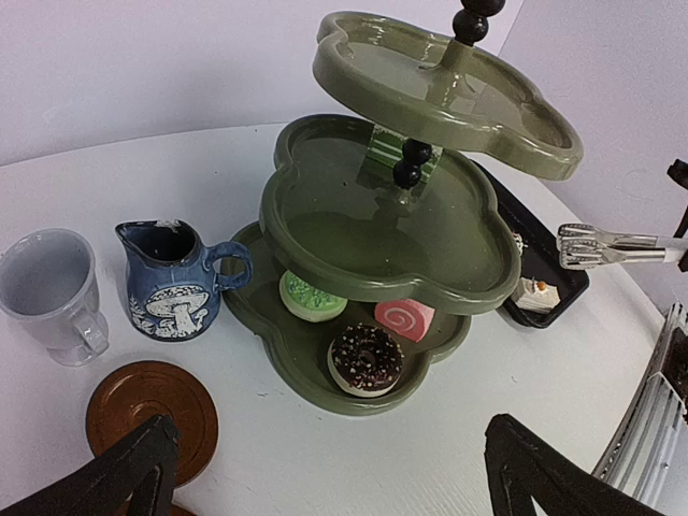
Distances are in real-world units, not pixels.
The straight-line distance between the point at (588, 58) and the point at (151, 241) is 92.5 cm.
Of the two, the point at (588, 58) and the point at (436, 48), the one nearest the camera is the point at (436, 48).
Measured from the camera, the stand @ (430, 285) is 23.6 cm away.
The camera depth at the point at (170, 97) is 49.7 cm.
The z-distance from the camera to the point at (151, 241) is 28.5 cm.
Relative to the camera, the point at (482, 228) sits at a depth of 31.1 cm.
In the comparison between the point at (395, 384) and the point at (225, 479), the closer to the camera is the point at (225, 479).
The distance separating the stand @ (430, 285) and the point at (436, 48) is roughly 19.5 cm.
